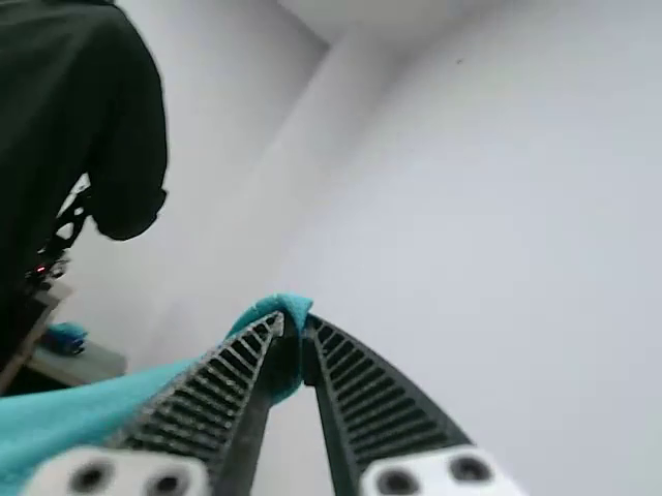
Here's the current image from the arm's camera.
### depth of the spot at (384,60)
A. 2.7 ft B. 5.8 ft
B.

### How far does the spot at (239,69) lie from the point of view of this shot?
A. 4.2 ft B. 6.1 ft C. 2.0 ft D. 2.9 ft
B.

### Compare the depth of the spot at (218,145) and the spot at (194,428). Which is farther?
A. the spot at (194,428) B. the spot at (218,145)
B.

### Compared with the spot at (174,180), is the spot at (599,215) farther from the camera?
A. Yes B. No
B.

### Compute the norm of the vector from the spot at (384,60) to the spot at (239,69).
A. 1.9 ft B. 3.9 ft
A.

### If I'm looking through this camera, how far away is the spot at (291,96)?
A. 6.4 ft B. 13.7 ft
A.

